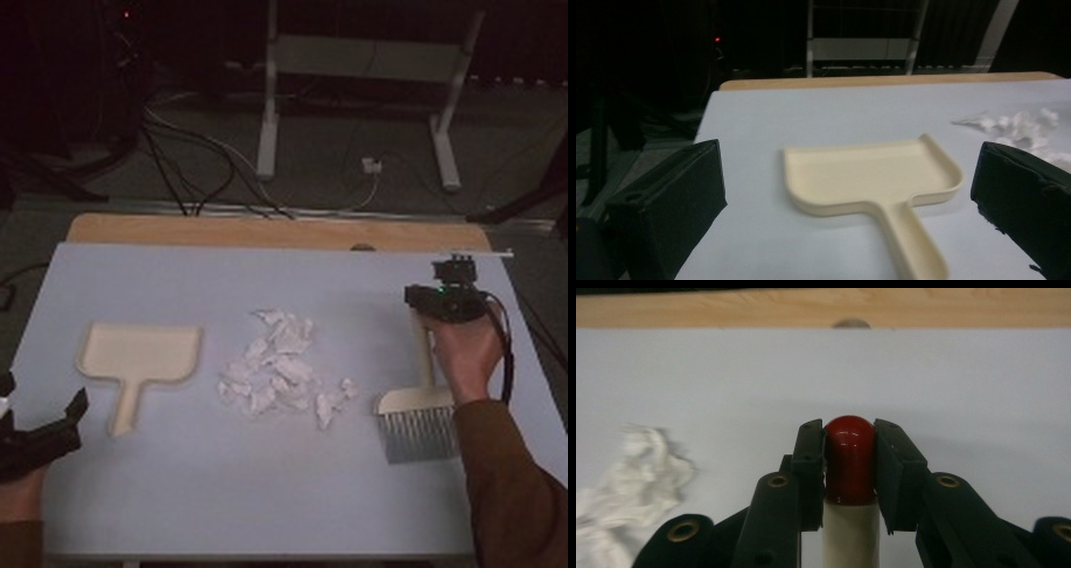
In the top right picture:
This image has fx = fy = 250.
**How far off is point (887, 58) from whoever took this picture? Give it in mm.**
1822 millimeters

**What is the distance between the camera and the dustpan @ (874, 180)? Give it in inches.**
10.2 inches

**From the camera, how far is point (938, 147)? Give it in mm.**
288 millimeters

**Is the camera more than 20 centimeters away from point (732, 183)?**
yes

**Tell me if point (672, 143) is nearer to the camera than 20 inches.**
no

